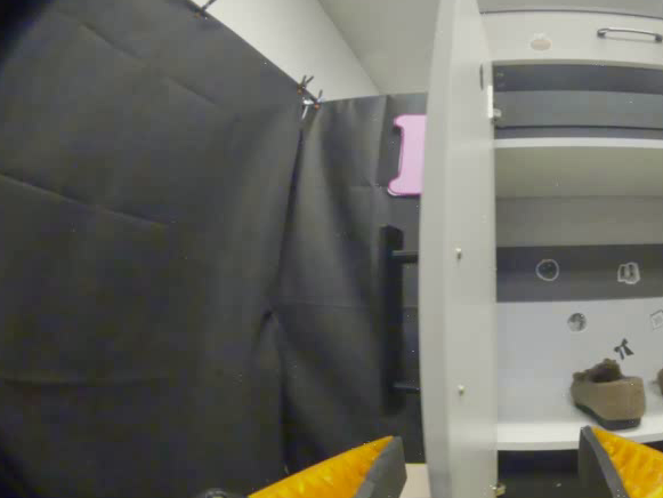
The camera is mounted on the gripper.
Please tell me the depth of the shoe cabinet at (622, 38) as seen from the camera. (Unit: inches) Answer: 15.4 inches
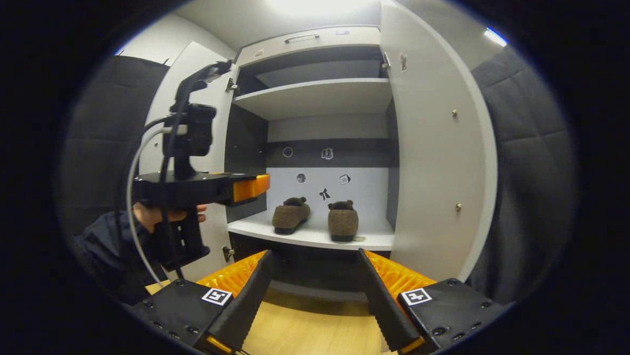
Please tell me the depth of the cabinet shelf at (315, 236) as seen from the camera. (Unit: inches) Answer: 16.5 inches
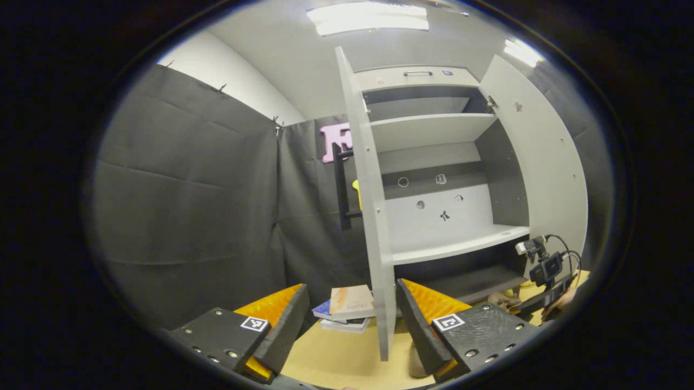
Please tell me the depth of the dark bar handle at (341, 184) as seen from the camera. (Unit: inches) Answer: 10.4 inches
